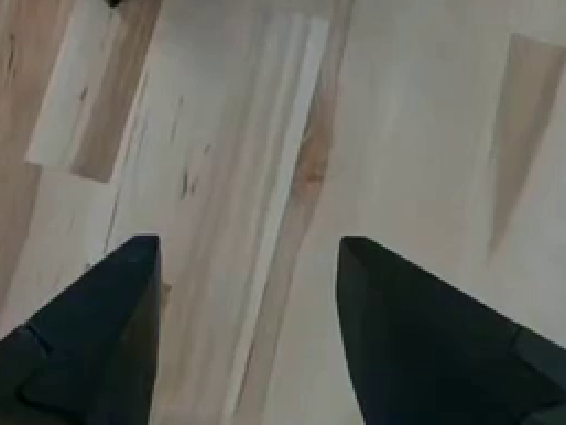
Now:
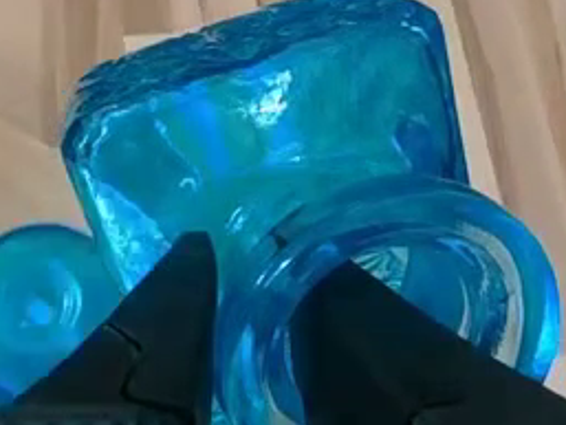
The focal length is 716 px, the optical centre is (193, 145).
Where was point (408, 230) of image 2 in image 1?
out of view
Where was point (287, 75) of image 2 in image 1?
out of view
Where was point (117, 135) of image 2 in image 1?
out of view
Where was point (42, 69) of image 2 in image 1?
out of view
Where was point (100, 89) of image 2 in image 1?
out of view
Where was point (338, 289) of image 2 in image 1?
on the gripper
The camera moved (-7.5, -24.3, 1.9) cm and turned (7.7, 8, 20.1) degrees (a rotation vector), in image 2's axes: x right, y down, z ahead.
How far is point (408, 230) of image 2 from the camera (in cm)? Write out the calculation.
In image 1: out of view, so can't triangulate
Depth ~ 9.7 cm
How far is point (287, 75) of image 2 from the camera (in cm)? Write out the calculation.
In image 1: out of view, so can't triangulate
Depth ~ 11.0 cm
